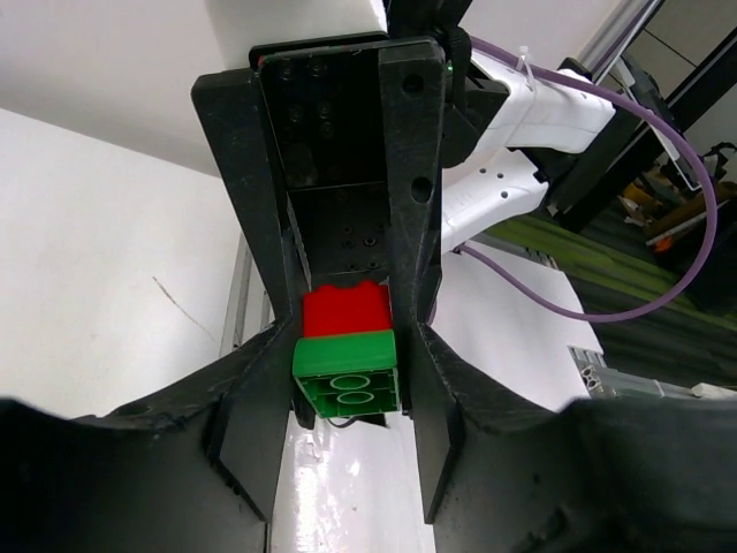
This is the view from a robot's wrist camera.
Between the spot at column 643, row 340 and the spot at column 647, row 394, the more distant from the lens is the spot at column 643, row 340.
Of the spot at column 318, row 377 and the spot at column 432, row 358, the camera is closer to the spot at column 432, row 358.
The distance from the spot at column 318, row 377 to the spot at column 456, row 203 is 34.4 cm.
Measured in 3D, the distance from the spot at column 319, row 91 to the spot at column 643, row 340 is 297.3 cm.
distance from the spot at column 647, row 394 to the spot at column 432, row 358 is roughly 81.1 cm
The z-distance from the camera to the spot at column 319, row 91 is 15.1 cm.
